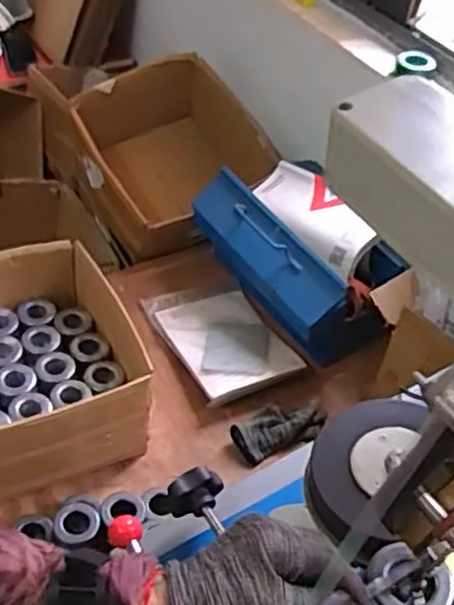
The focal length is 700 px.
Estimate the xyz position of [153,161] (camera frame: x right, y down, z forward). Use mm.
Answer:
(-158, -288, 1530)

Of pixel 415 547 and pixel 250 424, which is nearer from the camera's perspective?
pixel 415 547

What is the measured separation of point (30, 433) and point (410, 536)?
1.791ft

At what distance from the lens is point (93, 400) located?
90.0 cm

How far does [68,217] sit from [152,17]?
0.538 meters

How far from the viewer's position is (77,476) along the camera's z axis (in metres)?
1.000

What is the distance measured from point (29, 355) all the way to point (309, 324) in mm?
439

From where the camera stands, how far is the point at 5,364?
1.049 metres

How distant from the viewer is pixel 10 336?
3.556 feet

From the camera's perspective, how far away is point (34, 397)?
1001mm

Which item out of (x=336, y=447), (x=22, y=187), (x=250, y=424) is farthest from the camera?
(x=22, y=187)

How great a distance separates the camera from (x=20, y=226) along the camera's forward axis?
1.501 m

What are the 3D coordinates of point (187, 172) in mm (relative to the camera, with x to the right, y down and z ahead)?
(-86, -264, 1520)

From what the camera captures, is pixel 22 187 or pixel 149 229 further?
pixel 22 187

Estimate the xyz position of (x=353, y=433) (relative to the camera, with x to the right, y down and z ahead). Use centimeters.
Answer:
(10.6, 11.2, 58.0)

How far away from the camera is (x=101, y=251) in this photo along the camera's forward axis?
60.98 inches

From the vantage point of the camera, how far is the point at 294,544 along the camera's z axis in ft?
1.373

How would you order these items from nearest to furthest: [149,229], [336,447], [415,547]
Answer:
1. [415,547]
2. [336,447]
3. [149,229]

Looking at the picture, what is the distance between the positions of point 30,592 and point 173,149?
1.224 metres

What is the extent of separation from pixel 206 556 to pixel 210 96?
115.0 centimetres

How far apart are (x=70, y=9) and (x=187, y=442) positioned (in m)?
1.234

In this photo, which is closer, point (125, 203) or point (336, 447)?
point (336, 447)

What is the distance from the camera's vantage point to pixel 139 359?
107.1cm
